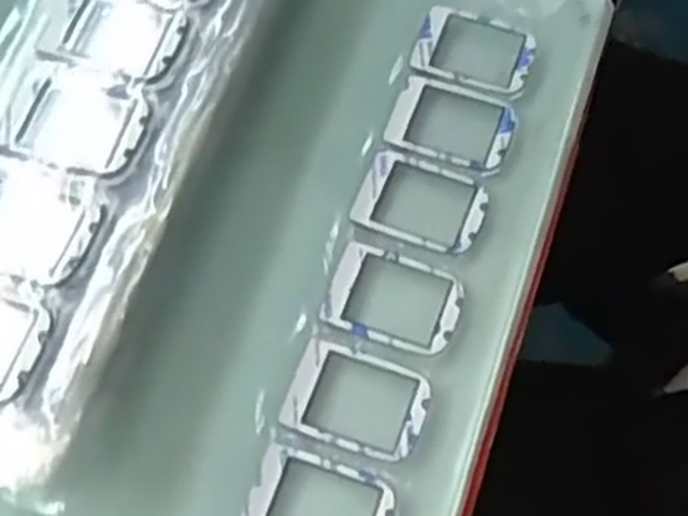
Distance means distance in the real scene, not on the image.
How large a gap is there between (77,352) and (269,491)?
0.276 feet

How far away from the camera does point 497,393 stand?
0.37m

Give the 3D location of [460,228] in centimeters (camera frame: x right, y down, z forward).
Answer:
(4.7, -1.2, 38.8)

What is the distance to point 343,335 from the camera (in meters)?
0.37

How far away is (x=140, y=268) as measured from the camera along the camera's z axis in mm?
350

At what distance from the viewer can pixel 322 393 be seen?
0.37 meters

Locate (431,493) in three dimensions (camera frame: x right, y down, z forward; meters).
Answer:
(0.032, 0.085, 0.353)

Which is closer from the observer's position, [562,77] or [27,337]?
[27,337]

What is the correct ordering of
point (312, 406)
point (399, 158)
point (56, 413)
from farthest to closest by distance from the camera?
1. point (399, 158)
2. point (312, 406)
3. point (56, 413)

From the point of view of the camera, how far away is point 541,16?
1.437 ft

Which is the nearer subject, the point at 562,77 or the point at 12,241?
the point at 12,241

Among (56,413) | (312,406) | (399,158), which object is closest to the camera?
(56,413)

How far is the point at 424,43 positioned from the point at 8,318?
0.672 ft

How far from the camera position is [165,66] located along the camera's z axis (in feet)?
1.19

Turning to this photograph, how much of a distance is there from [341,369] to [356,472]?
39mm

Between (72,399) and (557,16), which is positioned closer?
(72,399)

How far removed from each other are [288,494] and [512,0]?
246mm

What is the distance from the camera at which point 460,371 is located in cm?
36.8

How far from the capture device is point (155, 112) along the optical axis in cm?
35.7

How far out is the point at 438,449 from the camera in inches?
14.10

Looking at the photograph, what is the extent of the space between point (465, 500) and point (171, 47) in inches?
7.91

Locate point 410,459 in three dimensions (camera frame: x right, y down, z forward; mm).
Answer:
(24, 73, 355)

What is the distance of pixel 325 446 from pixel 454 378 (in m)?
0.05
